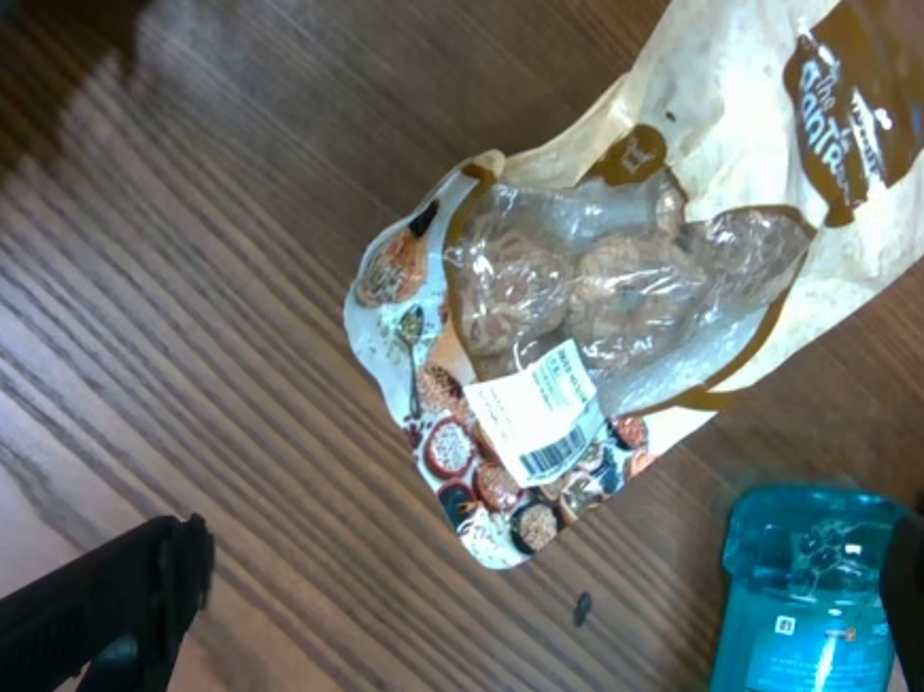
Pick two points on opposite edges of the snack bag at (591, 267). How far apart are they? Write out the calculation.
Physical size: about 20.5 cm
Opposite edges: (394, 417), (894, 37)
Apparent size = sqrt((894 - 394)^2 + (417 - 37)^2) = 628 px
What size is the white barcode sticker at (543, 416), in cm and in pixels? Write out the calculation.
Physical size: about 3.7 cm
Opposite edges: (490, 441), (595, 394)
Apparent size = sqrt((595 - 490)^2 + (441 - 394)^2) = 115 px
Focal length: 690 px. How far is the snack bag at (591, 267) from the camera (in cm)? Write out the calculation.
Distance from the camera = focal length * physical size / apparent size = 690 * 20.5 / 628 = 22.5 cm
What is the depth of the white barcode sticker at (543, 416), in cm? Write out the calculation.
Distance from the camera = focal length * physical size / apparent size = 690 * 3.7 / 115 = 22.2 cm
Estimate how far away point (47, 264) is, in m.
0.212
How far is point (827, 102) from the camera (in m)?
0.224
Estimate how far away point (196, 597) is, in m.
0.098
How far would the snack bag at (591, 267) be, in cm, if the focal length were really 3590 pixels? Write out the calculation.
Distance from the camera = focal length * physical size / apparent size = 3590 * 20.5 / 628 = 117.2 cm
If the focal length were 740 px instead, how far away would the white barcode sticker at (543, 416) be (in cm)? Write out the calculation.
Distance from the camera = focal length * physical size / apparent size = 740 * 3.7 / 115 = 23.8 cm
